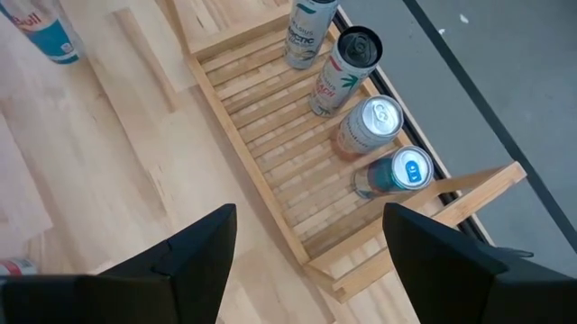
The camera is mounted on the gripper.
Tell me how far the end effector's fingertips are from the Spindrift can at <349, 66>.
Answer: 26.8 centimeters
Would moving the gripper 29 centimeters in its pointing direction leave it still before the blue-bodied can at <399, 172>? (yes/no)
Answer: No
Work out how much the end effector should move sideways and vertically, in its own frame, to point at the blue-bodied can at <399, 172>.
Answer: 12.0 centimeters to the right, then 7.2 centimeters down
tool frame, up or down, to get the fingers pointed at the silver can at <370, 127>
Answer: Down
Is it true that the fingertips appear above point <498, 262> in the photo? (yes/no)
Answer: Yes
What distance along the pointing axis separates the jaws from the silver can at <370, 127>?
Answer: 25.4 centimeters
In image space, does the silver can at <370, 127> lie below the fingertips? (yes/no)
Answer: No
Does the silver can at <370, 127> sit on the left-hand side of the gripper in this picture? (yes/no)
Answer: No
